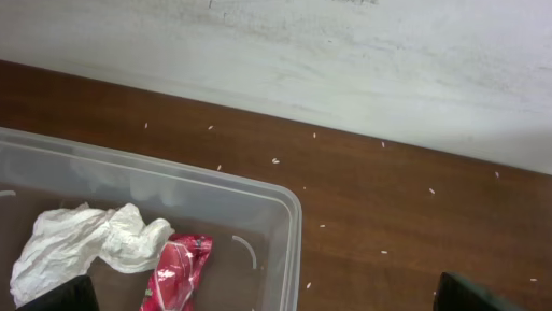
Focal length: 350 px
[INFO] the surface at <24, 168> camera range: 31.2 centimeters
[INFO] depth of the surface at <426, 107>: 37.0 centimeters
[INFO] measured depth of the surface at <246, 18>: 31.0 centimeters
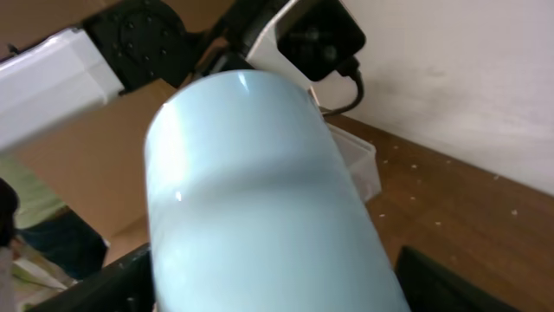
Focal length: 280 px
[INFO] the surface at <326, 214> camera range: 7.5 centimeters
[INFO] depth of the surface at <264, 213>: 7.2 centimeters
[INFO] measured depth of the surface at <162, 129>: 9.8 centimeters
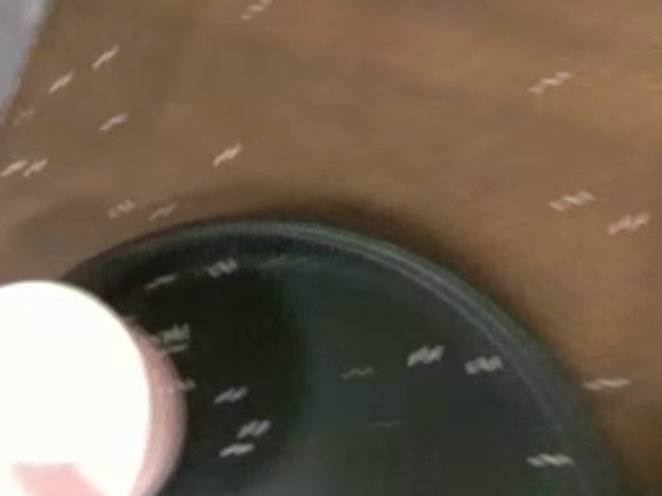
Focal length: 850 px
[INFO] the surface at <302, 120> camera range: 43.6 centimeters
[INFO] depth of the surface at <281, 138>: 43.8 centimeters
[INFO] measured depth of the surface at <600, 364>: 34.7 centimeters
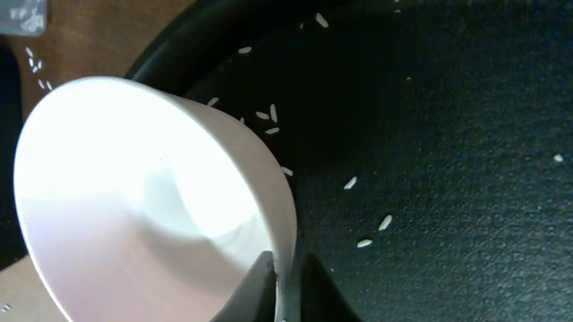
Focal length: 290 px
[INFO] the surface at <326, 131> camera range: 11.3 centimeters
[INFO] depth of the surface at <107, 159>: 13.3 centimeters
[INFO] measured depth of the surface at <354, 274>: 12.1 centimeters
